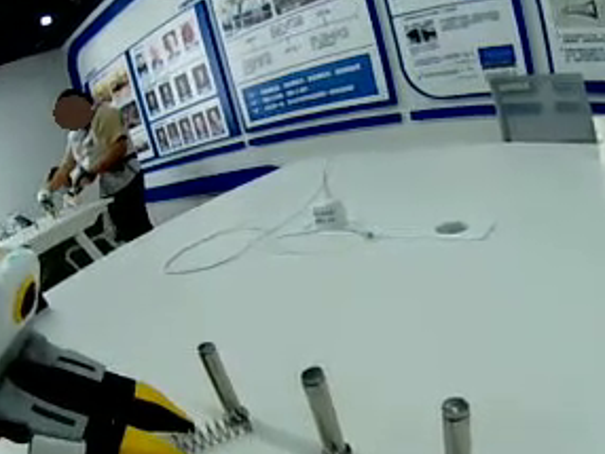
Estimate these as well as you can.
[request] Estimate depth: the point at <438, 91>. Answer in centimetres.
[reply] 218.5 centimetres.
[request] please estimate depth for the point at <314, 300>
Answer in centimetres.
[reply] 41.6 centimetres.
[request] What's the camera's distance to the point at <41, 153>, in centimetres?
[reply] 416.0 centimetres.
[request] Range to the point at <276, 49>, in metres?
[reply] 2.704 metres.
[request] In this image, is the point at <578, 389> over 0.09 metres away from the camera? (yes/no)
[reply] Yes.
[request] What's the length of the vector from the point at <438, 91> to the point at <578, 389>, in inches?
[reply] 86.7 inches.
